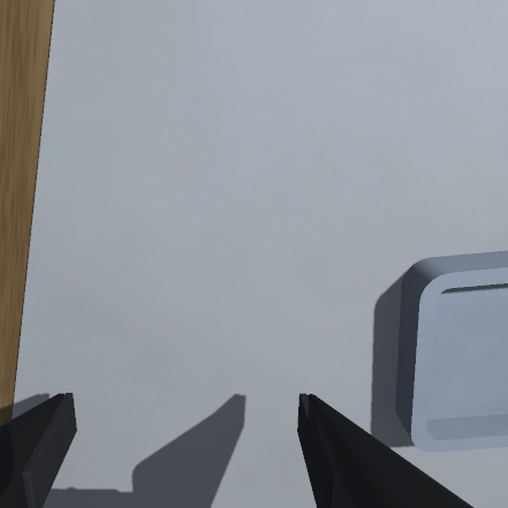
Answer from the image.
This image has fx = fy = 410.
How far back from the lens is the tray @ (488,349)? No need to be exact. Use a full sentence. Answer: The distance from the camera to the tray @ (488,349) is 14 centimeters.
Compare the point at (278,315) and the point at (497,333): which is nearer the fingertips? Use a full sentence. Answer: Between the point at (278,315) and the point at (497,333), my fingertips are closest to the point at (278,315).
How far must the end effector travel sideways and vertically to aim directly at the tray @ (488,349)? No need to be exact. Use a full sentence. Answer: The in-plane displacement between the gripper axis and the tray @ (488,349) amounts to 10 centimeters to the right and 1 centimeter up.
